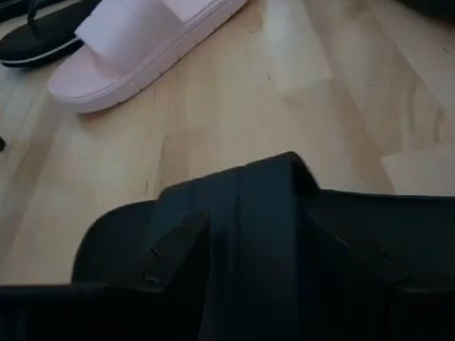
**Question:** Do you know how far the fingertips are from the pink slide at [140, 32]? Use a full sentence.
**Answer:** The distance separating the pink slide at [140, 32] from the fingertips is 23.2 cm.

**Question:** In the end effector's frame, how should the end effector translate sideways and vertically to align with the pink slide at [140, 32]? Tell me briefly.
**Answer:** It's 8.8 cm to the left and 7.7 cm up.

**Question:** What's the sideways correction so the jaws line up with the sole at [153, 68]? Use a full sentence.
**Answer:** Centering the tool tip on the sole at [153, 68] calls for a sideways translation of 8.1 cm to the left.

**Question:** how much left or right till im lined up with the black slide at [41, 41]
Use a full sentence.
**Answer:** The lateral shift required before the jaws line up with the black slide at [41, 41] is 23.9 cm to the left.

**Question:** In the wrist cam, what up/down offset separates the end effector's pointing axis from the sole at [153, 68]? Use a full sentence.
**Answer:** The TCP, moving up or down in the tool frame to center on the sole at [153, 68], needs to go 4.6 cm up.

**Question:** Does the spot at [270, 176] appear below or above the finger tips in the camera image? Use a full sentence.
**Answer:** In the camera image, the spot at [270, 176] is above the finger tips.

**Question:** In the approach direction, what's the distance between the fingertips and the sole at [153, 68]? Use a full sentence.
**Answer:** Ignoring sideways offset, the sole at [153, 68] is ahead of the fingertips along the gripper's pointing direction by 20.6 cm.

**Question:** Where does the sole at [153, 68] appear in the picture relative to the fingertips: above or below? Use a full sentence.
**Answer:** In the picture, the sole at [153, 68] is above the fingertips.

